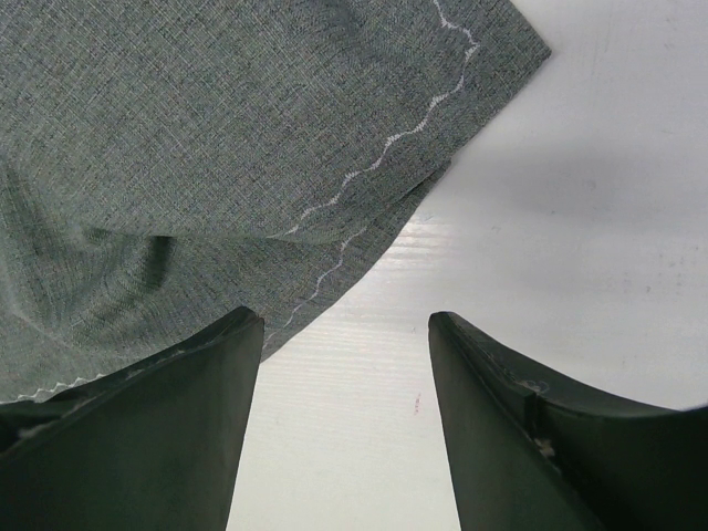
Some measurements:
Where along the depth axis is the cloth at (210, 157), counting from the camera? approximately 18.4 centimetres
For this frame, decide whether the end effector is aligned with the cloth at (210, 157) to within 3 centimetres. no
